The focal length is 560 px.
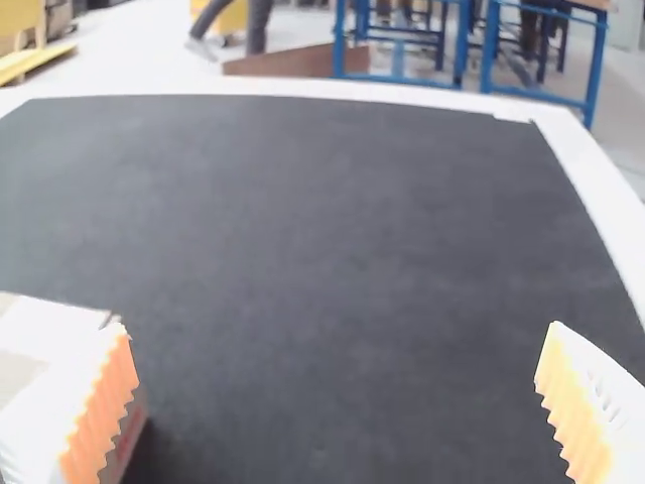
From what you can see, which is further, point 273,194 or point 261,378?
point 273,194

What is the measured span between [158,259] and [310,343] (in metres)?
0.180

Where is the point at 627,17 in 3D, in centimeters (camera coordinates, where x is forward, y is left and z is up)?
(593.1, -413.5, 329.5)

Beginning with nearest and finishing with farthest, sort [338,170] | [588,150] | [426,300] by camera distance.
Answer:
[426,300] < [338,170] < [588,150]

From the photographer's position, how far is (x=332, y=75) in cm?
331.4

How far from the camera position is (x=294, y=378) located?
1.250 feet

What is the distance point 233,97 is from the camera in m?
0.948

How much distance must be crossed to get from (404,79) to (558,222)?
107.29 inches

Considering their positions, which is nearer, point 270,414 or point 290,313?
point 270,414

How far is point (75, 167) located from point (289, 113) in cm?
36.0

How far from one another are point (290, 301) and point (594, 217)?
40.7 centimetres

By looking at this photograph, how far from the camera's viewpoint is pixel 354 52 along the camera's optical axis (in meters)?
3.355

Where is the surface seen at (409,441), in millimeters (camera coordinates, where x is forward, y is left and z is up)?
(334, -51, -119)

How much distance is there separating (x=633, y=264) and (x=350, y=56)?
309.3 centimetres

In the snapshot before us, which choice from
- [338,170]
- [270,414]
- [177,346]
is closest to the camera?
[270,414]

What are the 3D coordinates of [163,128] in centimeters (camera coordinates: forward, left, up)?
(80.4, 25.6, 19.3)

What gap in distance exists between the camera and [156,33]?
5.236m

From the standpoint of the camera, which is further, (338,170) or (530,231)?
(338,170)

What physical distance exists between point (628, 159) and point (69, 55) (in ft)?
16.984

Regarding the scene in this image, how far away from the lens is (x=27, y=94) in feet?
3.433

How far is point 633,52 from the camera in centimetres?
627.0

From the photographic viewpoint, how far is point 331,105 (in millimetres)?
916

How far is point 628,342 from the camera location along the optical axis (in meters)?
0.415
